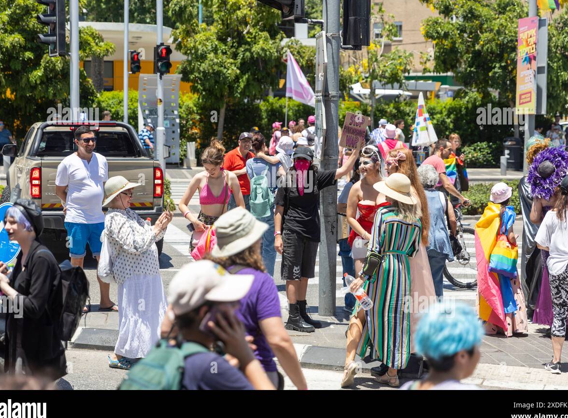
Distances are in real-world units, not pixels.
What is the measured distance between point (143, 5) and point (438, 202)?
4970cm

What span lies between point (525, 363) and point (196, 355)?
497 centimetres

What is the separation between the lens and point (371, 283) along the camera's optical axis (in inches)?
242

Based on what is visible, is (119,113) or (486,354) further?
(119,113)

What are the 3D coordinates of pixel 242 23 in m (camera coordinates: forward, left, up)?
(29.44, 1.60, 7.12)

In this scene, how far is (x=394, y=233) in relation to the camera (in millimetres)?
6053

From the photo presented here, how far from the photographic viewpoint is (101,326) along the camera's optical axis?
311 inches

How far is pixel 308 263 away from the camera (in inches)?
310

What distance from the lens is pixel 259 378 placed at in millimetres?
3319

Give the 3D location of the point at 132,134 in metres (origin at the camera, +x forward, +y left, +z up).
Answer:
(11.61, 2.28, 1.13)

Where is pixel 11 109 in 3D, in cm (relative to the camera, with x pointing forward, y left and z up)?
(2909, 1030, 377)

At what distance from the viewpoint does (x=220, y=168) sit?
25.5 feet

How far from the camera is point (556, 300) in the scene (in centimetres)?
683

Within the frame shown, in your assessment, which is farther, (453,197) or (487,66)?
(487,66)

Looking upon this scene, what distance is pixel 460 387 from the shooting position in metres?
2.95

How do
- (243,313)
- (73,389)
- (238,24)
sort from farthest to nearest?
(238,24) → (73,389) → (243,313)

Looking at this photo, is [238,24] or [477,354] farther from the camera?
[238,24]

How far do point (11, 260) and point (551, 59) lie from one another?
26529 mm

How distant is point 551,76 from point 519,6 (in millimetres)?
3640

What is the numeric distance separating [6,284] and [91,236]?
4311mm

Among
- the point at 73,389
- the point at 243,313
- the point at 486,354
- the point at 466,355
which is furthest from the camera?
the point at 486,354

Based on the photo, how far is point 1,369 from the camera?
5.15m

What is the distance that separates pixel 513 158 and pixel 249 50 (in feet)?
35.9
